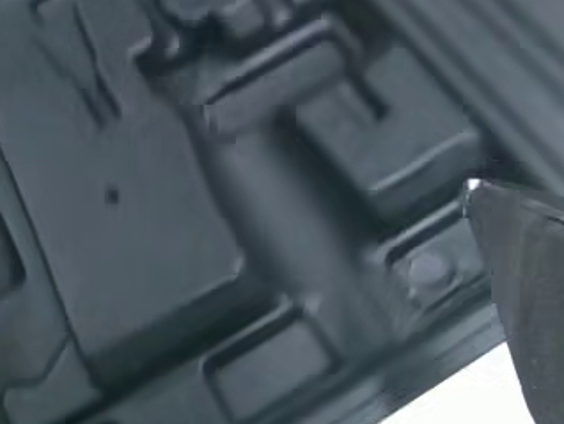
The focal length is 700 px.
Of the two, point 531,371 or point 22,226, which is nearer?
point 531,371

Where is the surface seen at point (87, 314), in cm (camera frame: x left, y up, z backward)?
(4.2, -2.2, -14.9)

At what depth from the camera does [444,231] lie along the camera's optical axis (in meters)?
0.159

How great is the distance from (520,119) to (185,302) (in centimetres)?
8.3

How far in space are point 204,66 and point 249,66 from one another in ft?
0.038

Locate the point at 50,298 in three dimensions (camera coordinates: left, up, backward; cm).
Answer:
(5.4, -2.0, -15.8)

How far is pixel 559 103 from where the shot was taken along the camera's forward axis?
15.8 centimetres

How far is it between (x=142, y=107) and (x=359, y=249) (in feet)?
0.201

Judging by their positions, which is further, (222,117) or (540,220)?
(222,117)

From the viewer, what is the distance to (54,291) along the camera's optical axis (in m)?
0.158

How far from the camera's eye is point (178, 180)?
0.534 feet

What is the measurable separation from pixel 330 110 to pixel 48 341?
0.083 metres

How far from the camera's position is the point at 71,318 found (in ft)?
0.488

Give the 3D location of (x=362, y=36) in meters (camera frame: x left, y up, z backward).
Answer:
(-0.020, 0.044, -0.174)

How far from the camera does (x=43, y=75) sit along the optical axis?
0.172 metres

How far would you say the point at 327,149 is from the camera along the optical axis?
6.32 inches

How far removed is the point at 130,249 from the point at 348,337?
5.1 cm

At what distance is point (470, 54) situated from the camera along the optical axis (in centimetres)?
16.3

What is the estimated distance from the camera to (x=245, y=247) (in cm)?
15.7
